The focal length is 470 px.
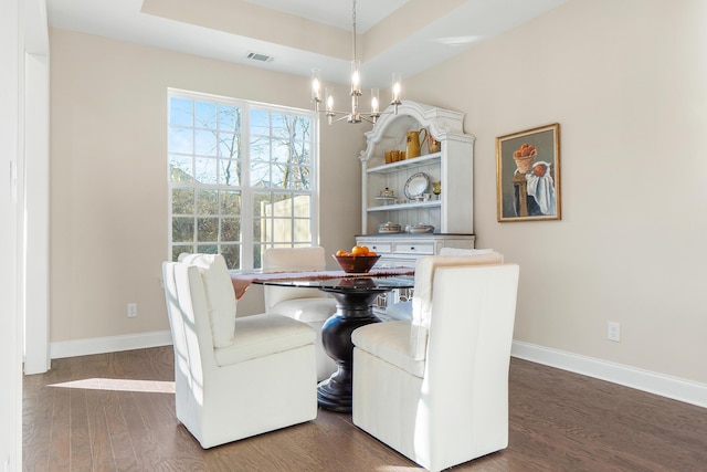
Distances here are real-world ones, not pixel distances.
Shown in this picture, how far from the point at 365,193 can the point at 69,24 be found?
10.0ft

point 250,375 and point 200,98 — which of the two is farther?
point 200,98

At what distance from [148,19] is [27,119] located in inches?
47.6

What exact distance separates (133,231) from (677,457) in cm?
412

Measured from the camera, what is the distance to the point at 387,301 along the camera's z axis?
183 inches

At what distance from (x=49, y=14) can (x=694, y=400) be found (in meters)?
5.22

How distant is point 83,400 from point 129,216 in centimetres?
180

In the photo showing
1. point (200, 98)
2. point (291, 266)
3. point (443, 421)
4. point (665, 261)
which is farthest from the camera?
point (200, 98)

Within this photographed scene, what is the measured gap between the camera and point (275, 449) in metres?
2.17

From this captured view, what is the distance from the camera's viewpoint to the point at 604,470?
1.96m

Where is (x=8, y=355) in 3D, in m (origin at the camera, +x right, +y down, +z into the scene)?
(-0.97, 0.34, 1.32)

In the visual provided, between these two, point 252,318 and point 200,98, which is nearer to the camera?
point 252,318

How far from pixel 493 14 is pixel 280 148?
8.01 feet

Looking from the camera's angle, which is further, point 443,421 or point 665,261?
point 665,261

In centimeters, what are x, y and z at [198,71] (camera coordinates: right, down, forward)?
(-149, -158, 450)

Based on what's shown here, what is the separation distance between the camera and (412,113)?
14.7ft

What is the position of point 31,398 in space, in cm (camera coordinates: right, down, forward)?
(-198, 100, 287)

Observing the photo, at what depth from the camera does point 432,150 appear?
4.46 metres

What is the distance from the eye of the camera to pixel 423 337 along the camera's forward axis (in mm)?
1971

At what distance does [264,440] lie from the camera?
2262mm

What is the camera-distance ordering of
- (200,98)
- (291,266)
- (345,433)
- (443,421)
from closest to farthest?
(443,421) < (345,433) < (291,266) < (200,98)

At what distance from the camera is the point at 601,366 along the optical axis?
3281 mm

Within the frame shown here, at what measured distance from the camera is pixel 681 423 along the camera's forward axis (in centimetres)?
247
